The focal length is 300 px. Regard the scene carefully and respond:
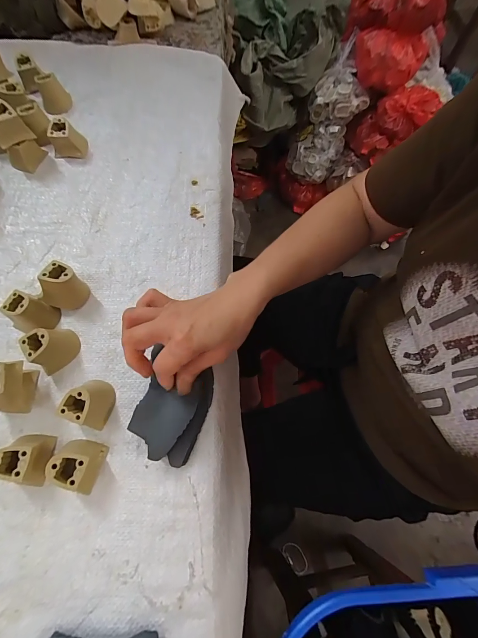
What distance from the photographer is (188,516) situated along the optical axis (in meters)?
0.28

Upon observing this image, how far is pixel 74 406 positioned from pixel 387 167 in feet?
1.28

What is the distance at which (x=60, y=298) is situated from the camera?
0.34 meters

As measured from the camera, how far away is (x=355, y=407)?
0.39m

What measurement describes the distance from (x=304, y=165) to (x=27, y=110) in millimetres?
967

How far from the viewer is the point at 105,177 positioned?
411 millimetres

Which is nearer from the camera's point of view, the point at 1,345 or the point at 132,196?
the point at 1,345

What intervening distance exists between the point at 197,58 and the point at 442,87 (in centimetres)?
102.2

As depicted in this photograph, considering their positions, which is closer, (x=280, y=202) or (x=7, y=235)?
(x=7, y=235)

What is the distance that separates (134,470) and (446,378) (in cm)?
29.2

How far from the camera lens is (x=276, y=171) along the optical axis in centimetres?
133.2

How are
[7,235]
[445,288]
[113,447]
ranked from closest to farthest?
[445,288]
[113,447]
[7,235]

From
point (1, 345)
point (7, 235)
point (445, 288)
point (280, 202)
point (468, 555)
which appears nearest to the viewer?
point (445, 288)

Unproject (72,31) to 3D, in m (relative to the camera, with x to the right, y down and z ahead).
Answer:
(-0.294, -0.506, 0.522)

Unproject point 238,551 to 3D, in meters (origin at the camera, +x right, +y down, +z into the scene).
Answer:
(-0.001, 0.226, 0.288)

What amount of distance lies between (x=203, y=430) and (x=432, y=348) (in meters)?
0.23

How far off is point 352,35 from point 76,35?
95.9 centimetres

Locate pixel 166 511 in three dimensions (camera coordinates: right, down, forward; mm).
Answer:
(-68, 180, 278)

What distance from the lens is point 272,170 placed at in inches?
53.52

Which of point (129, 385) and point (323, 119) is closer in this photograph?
point (129, 385)

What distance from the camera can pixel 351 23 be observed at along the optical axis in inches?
39.91

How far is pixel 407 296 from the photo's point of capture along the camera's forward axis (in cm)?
28.3

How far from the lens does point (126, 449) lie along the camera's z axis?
0.30m
